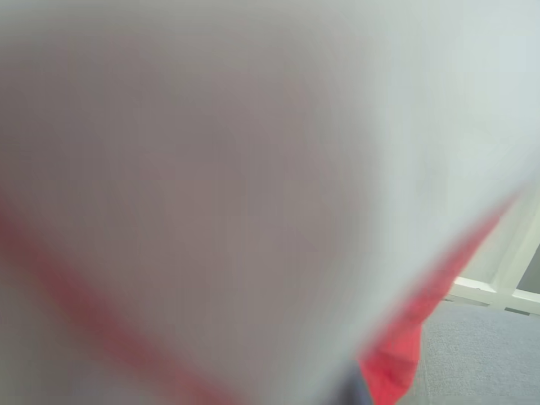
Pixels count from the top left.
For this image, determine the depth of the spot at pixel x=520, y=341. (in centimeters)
roughly 36.5 cm
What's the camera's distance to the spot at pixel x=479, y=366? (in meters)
roughly 0.333 m
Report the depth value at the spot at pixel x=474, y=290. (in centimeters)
roughly 67.6 cm
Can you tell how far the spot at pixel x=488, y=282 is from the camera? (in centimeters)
roughly 70.2 cm
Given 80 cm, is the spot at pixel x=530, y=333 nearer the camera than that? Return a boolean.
true
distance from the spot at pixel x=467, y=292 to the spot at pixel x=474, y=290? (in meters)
roughly 0.018 m
